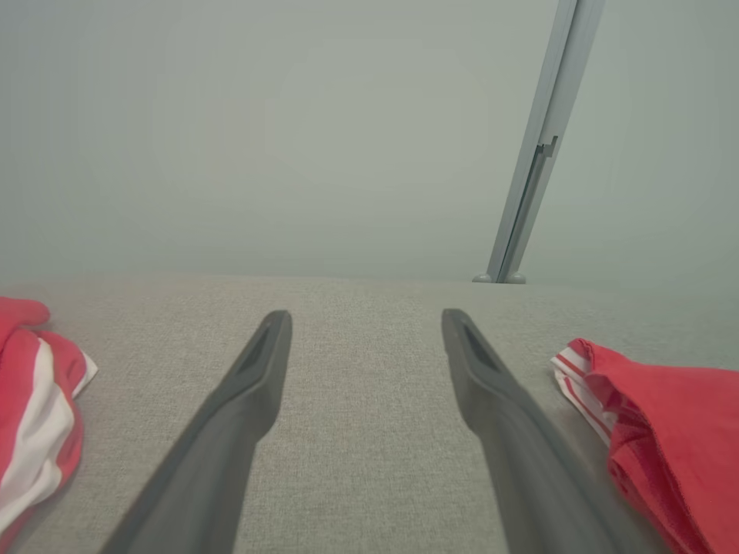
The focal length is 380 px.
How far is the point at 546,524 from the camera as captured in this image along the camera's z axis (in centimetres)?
5.3

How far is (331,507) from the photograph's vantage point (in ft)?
0.586

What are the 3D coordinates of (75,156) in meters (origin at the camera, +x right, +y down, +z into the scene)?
(-0.437, -0.180, 0.557)

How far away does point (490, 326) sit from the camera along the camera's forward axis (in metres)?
0.336

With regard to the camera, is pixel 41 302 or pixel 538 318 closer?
pixel 41 302

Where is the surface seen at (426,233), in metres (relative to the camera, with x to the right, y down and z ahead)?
(0.105, -0.078, 0.686)

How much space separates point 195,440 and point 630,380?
0.228 metres

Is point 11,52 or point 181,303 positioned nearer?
point 181,303

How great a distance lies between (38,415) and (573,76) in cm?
76.0

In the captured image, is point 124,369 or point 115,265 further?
point 115,265

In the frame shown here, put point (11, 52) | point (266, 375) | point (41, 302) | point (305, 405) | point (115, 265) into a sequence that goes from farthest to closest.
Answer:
point (115, 265) → point (11, 52) → point (41, 302) → point (305, 405) → point (266, 375)

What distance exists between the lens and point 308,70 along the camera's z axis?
553mm

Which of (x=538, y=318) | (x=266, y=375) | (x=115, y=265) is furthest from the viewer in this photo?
(x=115, y=265)

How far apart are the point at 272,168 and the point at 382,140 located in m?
0.180

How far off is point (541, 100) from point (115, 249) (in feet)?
2.438

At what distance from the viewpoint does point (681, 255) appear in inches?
30.19

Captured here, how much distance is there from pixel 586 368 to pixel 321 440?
0.183 m

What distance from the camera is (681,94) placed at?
623 millimetres

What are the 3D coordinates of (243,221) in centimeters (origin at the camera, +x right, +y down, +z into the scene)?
(-20.9, -9.2, 63.5)

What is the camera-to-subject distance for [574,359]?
0.259 metres

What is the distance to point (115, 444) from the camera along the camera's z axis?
19.8 cm

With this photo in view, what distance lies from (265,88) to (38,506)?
546 mm

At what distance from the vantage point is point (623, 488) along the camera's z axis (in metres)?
0.179
